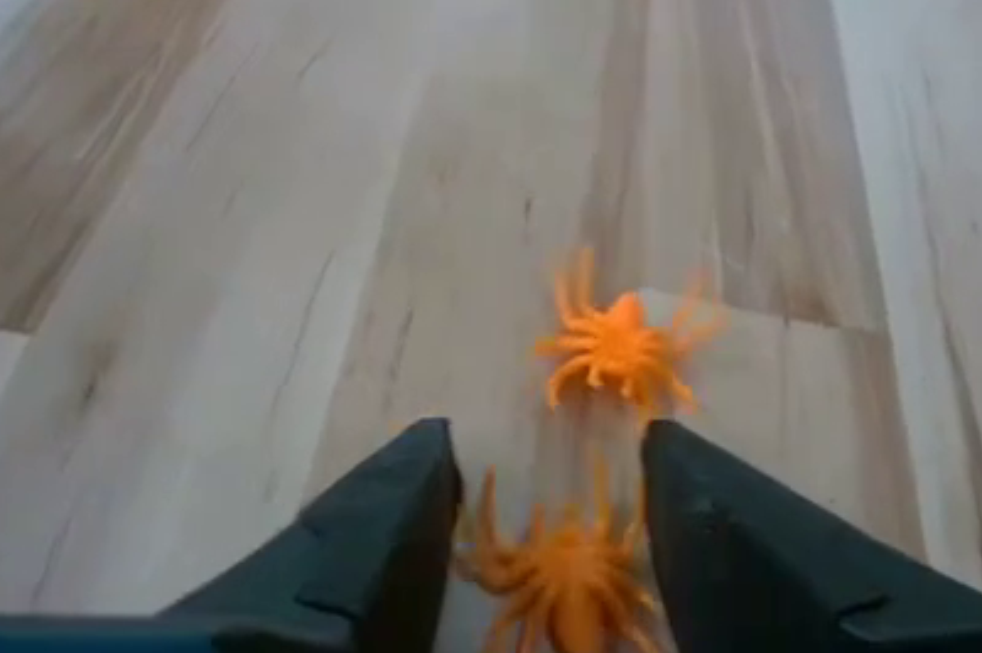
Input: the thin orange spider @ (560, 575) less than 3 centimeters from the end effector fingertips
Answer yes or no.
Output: yes
